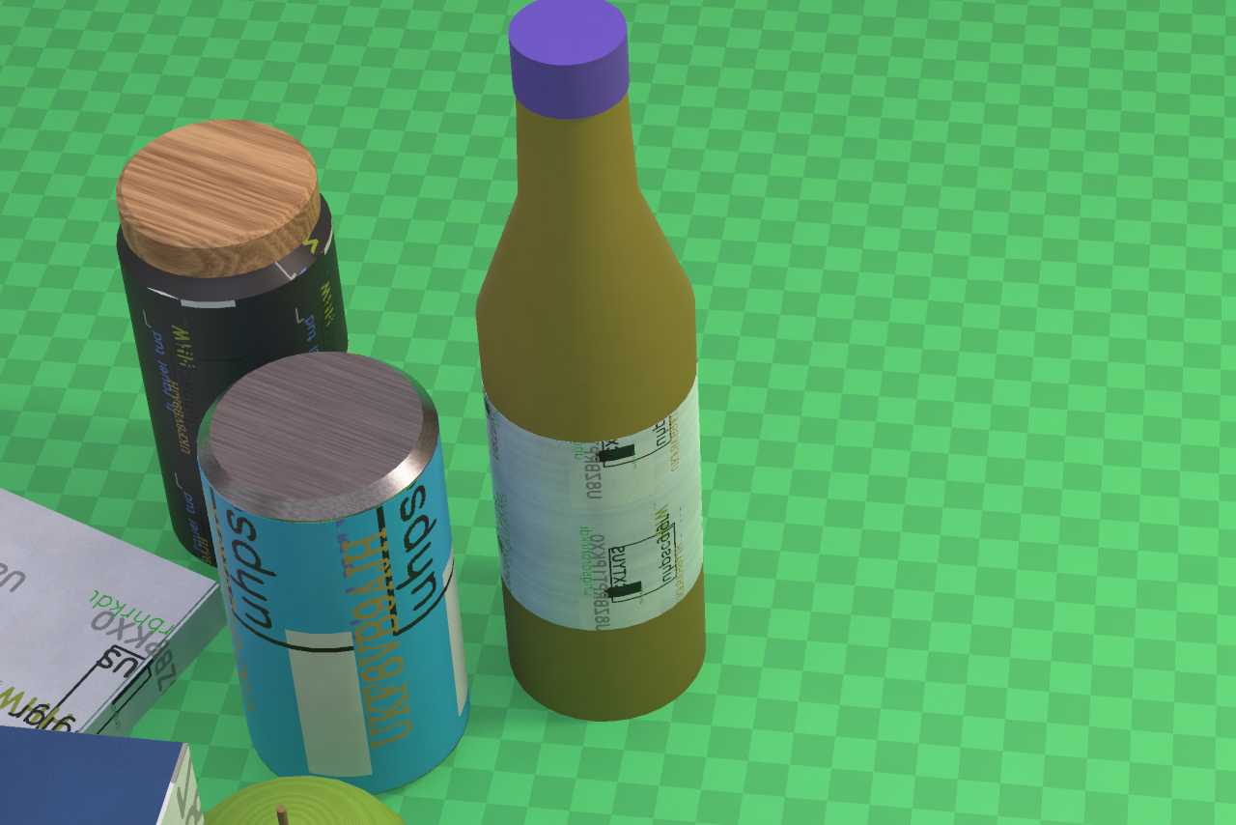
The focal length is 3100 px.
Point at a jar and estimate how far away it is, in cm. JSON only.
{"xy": [220, 281], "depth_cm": 88.3}
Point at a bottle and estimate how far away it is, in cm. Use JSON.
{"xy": [590, 390], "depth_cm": 82.7}
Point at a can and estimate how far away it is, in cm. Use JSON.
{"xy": [337, 568], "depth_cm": 83.2}
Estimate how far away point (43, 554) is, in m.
0.953
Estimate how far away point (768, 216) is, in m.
1.085
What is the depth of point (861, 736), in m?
0.911
